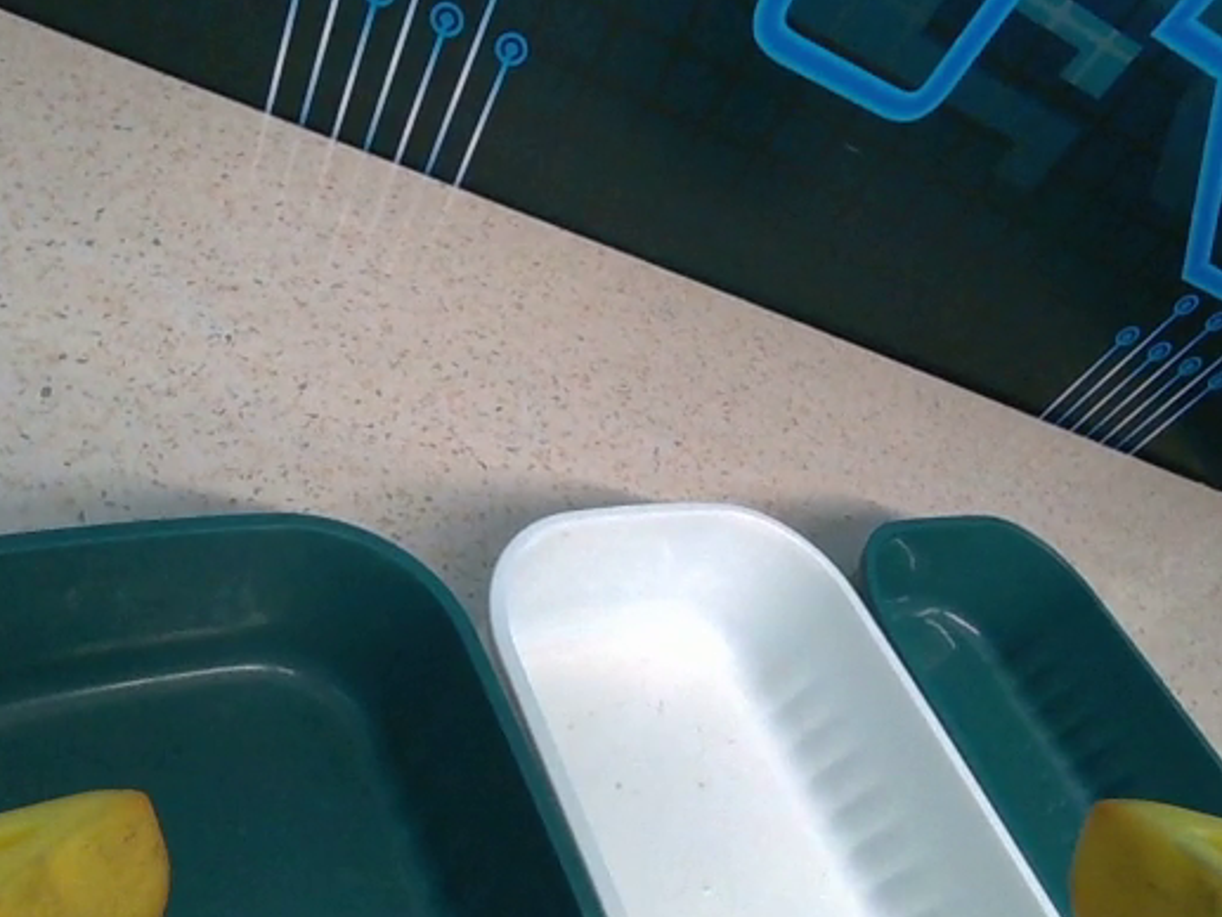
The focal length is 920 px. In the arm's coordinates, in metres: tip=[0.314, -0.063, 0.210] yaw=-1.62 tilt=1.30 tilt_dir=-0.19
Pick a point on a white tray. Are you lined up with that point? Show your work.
White tray: at (745, 750)
Going straight down, the gripper lands: below the image
Error right in the image ≈ 0.157 m
Error up in the image ≈ 0.156 m
Image right, in the arm's axes = (cos(yaw), sin(yaw)) = (cos(-1.62), sin(-1.62)) = (-0.049, -0.999)
Image up, in the arm's axes = (-sin(yaw), cos(yaw)) = (0.999, -0.049)
Move = error right · image right + error up · image up = 0.157 · (-0.049, -0.999) + 0.156 · (0.999, -0.049) = (0.148, -0.164) m
Target = tip + move = (0.314, -0.063) + (0.148, -0.164) = (0.462, -0.227) m
Distance to move = √(0.148² + (-0.164)²) = 0.221 m
Lined up (within 0.02 m)? 0.221 ≥ 0.02, so no
